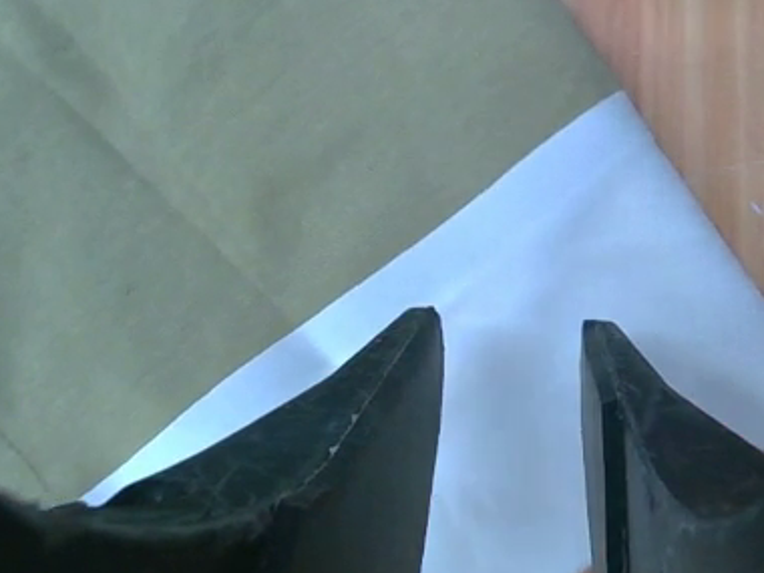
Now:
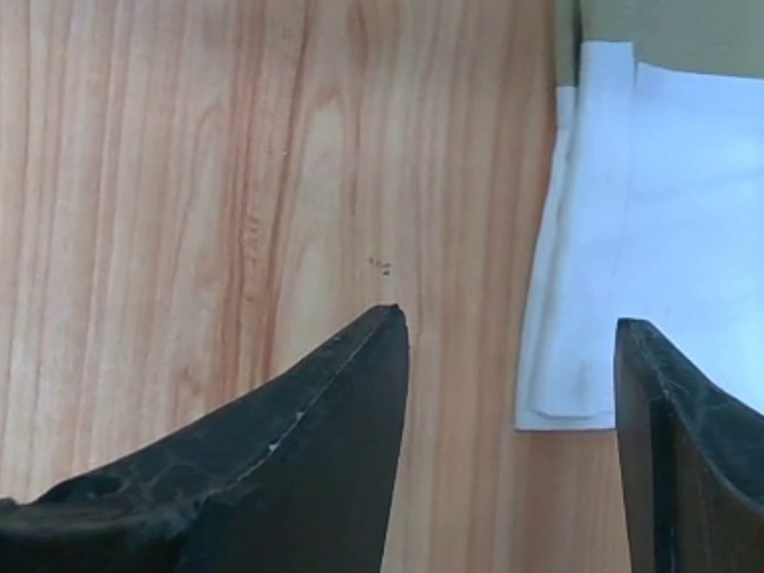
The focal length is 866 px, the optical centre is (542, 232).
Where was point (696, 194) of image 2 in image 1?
out of view
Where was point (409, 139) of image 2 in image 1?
out of view
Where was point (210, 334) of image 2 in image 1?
out of view
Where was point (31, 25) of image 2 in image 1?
out of view
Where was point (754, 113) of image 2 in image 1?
out of view
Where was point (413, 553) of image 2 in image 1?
out of view
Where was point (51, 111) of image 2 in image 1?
out of view
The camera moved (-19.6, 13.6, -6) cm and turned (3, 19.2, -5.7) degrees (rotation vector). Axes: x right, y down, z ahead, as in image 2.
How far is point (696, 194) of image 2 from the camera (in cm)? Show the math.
Match in image 1: out of view, so can't triangulate
Depth by eye ≈ 19.5 cm
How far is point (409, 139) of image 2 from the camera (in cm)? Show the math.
Match in image 1: out of view, so can't triangulate
Depth by eye ≈ 17.6 cm
